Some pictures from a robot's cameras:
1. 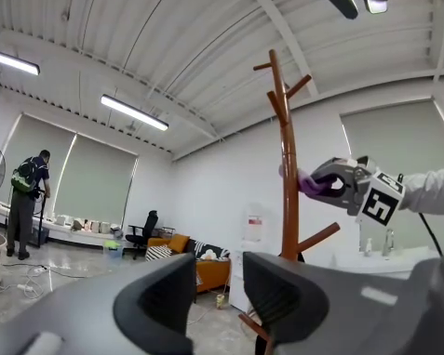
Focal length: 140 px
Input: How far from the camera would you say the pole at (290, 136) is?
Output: Approximately 0.31 metres.
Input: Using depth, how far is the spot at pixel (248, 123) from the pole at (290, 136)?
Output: Estimated: 2.08 metres.
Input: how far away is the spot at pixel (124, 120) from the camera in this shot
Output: It's roughly 2.57 metres from the lens.
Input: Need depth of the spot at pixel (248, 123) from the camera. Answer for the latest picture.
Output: That's 2.21 metres.
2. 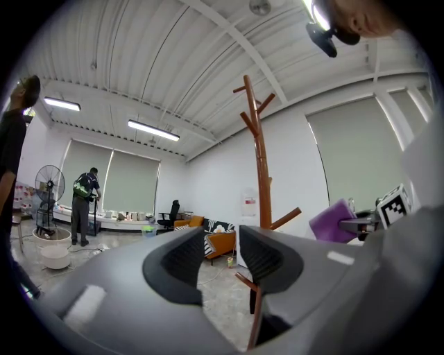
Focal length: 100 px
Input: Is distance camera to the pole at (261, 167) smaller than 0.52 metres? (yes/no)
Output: yes
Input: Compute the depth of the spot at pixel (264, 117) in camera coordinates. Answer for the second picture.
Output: Roughly 1.76 metres from the viewpoint.
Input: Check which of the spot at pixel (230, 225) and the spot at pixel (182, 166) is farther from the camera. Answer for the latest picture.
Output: The spot at pixel (182, 166), by depth.
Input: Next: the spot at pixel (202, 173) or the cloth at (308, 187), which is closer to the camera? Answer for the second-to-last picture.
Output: It's the cloth at (308, 187).
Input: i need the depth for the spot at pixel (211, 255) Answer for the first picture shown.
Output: The camera is 1.94 metres from the spot at pixel (211, 255).
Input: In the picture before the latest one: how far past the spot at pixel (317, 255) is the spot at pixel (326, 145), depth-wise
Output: Roughly 0.29 metres.
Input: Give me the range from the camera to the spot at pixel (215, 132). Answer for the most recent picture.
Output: The spot at pixel (215, 132) sits about 2.56 metres away.
